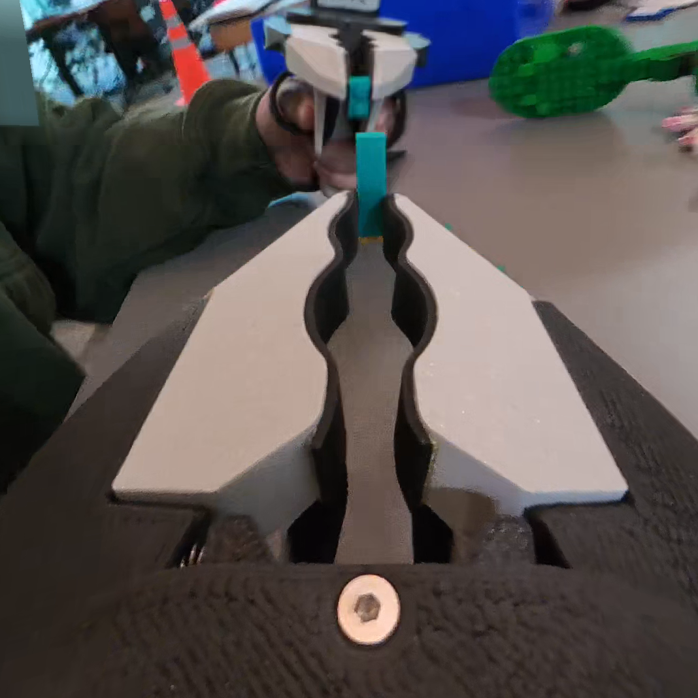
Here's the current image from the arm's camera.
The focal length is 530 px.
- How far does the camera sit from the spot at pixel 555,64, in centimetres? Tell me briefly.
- 32.4 centimetres from the camera.
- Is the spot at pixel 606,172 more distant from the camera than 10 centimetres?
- yes
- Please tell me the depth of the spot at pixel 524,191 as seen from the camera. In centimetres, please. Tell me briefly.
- About 31.0 centimetres.
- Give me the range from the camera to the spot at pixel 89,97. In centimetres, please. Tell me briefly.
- Close to 40.4 centimetres.
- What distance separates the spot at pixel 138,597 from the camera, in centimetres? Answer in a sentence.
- It's 5.8 centimetres away.
